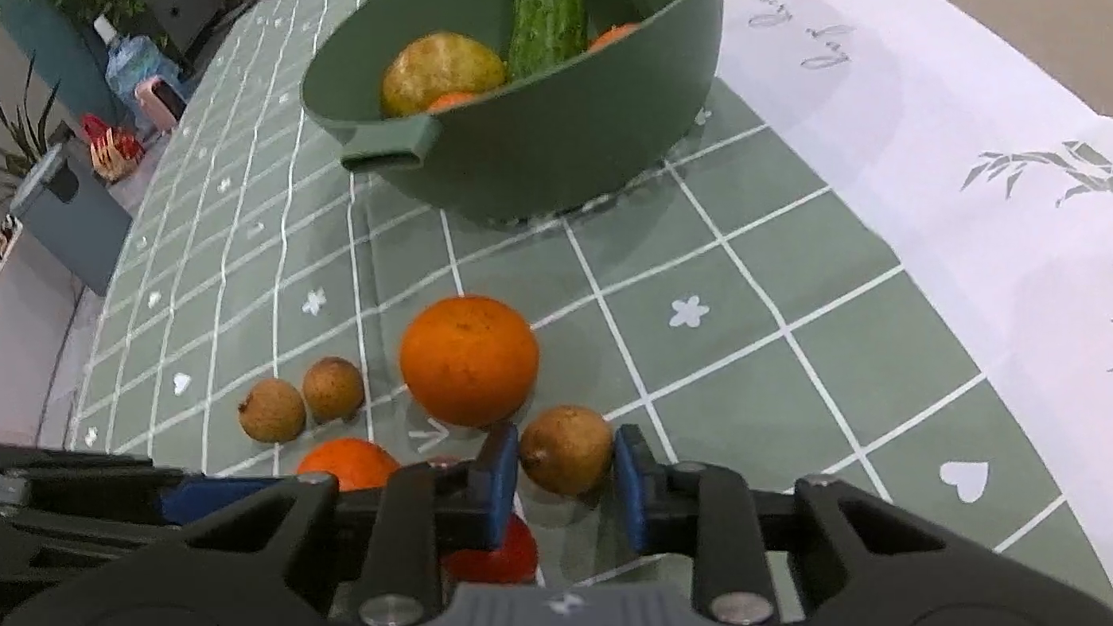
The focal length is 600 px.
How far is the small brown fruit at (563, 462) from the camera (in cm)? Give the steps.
Actual size ≈ 2.4 cm
Edges: (557, 495), (574, 405)
Size in pixels = √((574 - 557)² + (495 - 405)²) = 92 px
Distance from the camera = focal length × actual size / size in pixels = 600 × 2.4 / 92 = 15.7 cm
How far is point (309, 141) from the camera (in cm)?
37.5
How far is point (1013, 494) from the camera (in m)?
0.12
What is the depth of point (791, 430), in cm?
16.2
